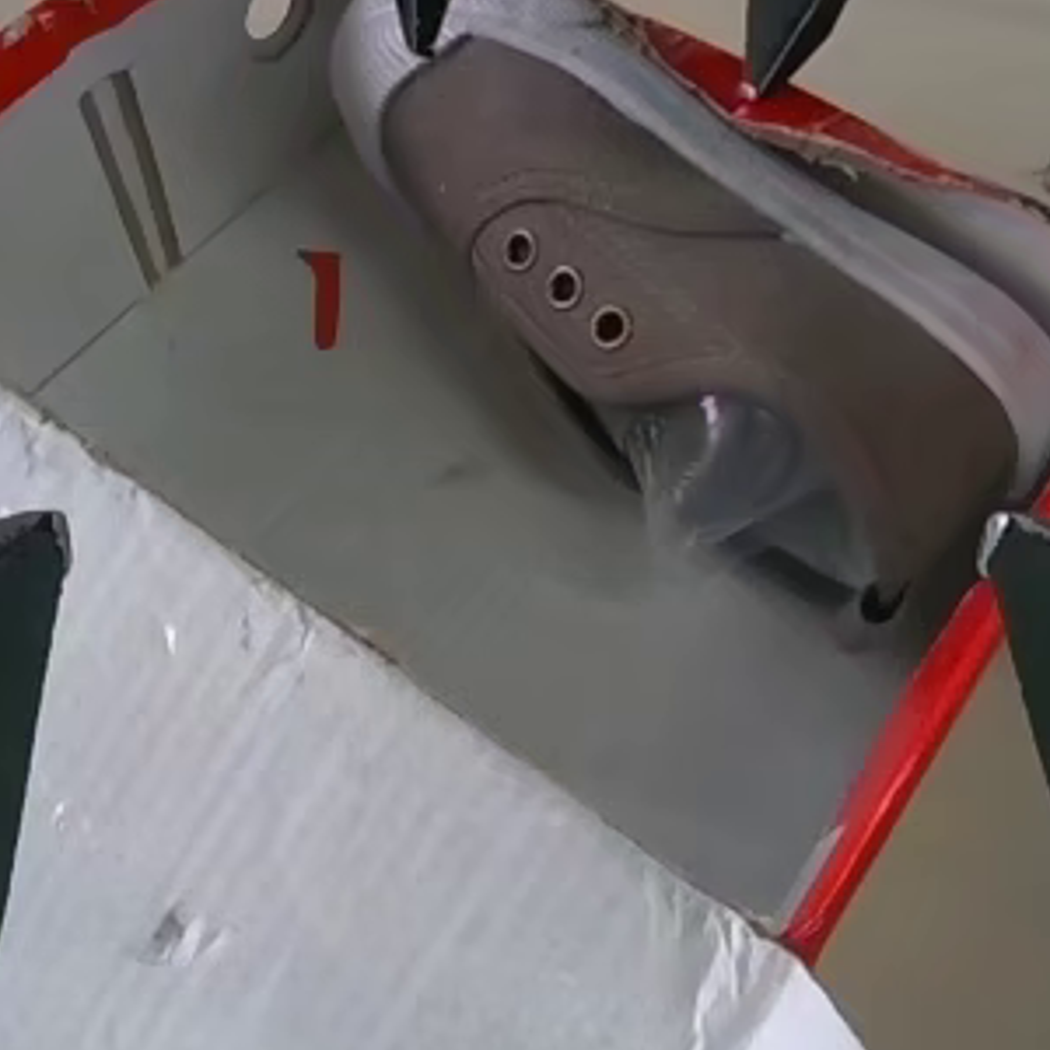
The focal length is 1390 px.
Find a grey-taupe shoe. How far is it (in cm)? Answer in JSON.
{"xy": [817, 386], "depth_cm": 23.0}
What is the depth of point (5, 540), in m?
0.09
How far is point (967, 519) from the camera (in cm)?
23.4
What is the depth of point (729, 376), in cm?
23.4
